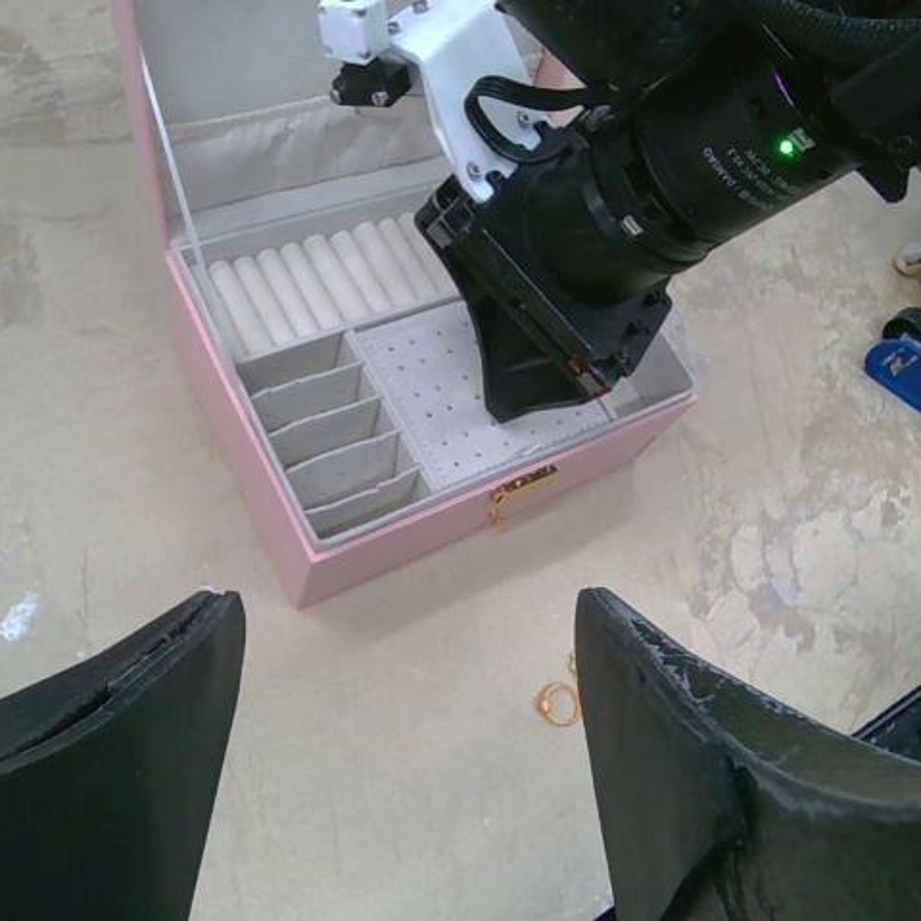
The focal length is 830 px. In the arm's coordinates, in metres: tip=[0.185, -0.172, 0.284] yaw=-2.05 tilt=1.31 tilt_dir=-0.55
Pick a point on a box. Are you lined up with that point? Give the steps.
Box: at (321, 321)
Where the gripper would land if it went straight down: (292, 780)
Gap right in the picture ≈ -0.010 m (measured in the arm's xy plane; from this camera angle, the point appears right of the landing spot)
Gap up in the picture ≈ 0.209 m
Picture right, in the arm's axes = (cos(yaw), sin(yaw)) = (cos(-2.05), sin(-2.05)) = (-0.461, -0.887)
Picture up, in the arm's axes = (-sin(yaw), cos(yaw)) = (0.887, -0.461)
Move = gap right × picture right + gap up × picture up = -0.010 × (-0.461, -0.887) + 0.209 × (0.887, -0.461) = (0.190, -0.087) m
Goal = tip + move = (0.185, -0.172) + (0.190, -0.087) = (0.375, -0.259) m
Distance to move = √(0.190² + (-0.087)²) = 0.209 m
Lined up (within 0.02 m)? 0.209 ≥ 0.02, so no
